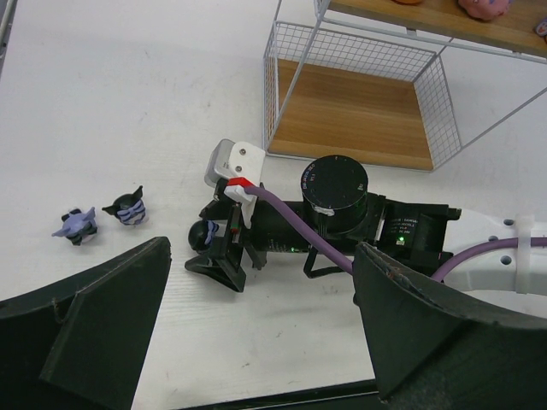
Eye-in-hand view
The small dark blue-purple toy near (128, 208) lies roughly 290 mm from the fingertips.
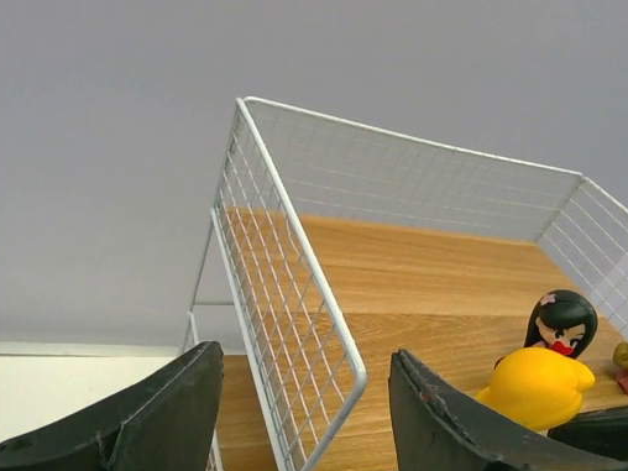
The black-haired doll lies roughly 173 mm from the fingertips.
